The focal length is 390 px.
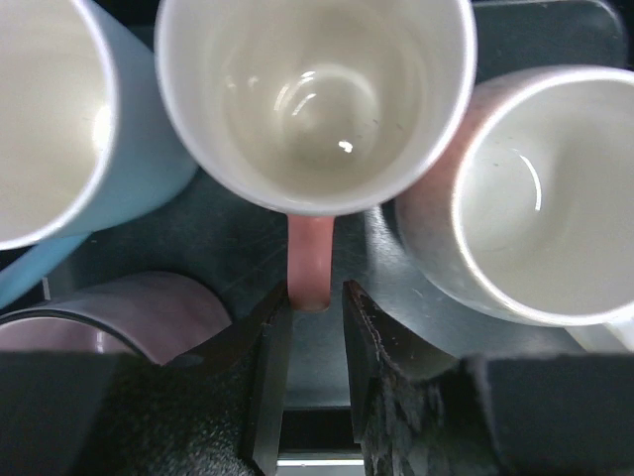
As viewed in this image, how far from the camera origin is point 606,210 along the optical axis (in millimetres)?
146

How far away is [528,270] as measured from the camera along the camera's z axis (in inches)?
6.63

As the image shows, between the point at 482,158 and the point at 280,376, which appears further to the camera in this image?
the point at 482,158

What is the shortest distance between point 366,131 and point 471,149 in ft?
0.185

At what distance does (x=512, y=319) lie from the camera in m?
0.132

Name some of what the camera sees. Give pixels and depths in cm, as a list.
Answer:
- cream cup (535, 198): 18.9 cm
- light blue cup (129, 149): 11.4 cm
- mauve cup (149, 312): 14.8 cm
- pink cup (315, 99): 16.5 cm

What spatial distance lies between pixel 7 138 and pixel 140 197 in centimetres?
5.9

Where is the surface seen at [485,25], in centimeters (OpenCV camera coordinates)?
(8.1, -10.7, 18.9)

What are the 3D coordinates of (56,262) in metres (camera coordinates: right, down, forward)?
(-0.111, 0.008, 0.162)

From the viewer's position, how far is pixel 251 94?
0.474ft

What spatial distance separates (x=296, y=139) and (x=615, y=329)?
13.8cm

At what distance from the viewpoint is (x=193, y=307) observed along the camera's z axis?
178 millimetres

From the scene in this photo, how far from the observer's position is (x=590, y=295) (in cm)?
12.5

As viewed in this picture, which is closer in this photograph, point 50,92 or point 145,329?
point 145,329

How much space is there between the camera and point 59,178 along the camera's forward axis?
164 millimetres

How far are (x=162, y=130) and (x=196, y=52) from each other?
0.037 metres

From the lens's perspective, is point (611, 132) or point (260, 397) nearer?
point (260, 397)

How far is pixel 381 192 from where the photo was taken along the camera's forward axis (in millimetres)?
105
